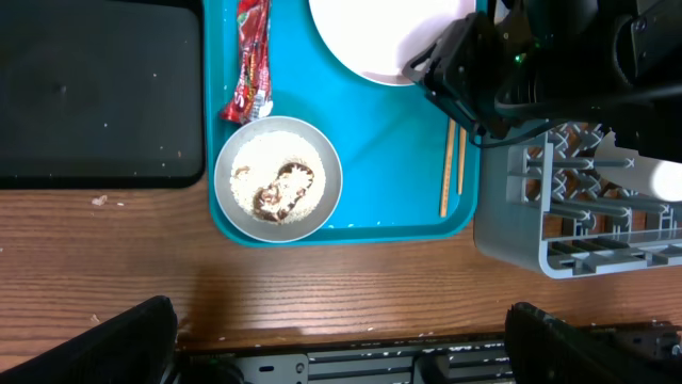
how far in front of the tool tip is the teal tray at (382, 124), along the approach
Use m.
0.315 m
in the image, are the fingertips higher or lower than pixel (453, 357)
Higher
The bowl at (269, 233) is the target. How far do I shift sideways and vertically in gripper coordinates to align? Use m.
0.071 m left; 0.112 m down
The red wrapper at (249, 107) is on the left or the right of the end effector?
Left
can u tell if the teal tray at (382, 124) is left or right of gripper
Right
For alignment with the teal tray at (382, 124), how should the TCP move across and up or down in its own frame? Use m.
0.045 m right; 0.030 m down
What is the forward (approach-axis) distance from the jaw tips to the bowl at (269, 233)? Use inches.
8.5 in
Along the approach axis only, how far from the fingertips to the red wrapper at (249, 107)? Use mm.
255 mm
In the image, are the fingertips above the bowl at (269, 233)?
No
